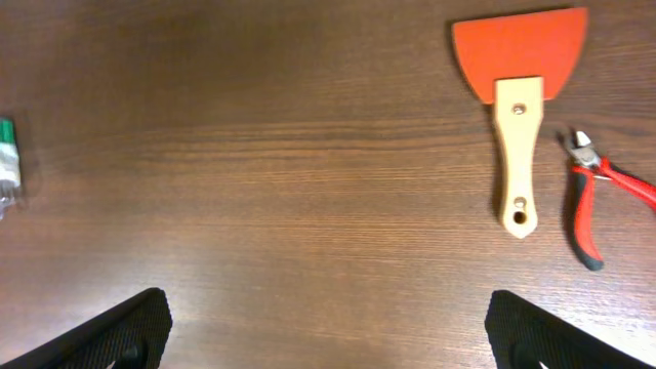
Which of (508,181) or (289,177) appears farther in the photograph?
(289,177)

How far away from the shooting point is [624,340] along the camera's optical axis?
0.263 m

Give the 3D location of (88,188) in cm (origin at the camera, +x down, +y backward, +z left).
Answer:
(0.6, -40.1, 28.7)

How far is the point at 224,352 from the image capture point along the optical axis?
1.156ft

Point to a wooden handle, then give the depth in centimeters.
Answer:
(518,103), 27.0 centimeters

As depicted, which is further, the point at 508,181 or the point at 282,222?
the point at 282,222

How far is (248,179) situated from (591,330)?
33.2cm

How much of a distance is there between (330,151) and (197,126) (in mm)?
153

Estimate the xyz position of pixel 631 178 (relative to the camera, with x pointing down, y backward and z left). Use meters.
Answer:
(-0.004, -0.254, -0.236)

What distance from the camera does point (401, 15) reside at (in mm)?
310

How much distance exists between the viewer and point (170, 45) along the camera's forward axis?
37.4 centimetres

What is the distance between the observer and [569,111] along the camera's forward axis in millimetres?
274

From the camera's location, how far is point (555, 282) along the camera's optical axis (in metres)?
0.276

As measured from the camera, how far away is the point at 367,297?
1.034ft

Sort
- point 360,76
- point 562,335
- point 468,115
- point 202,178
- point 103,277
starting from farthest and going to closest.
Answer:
point 103,277
point 202,178
point 360,76
point 468,115
point 562,335

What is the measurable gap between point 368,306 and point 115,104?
368 mm

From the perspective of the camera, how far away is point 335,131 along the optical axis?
0.325 meters

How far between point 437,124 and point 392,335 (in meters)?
0.199
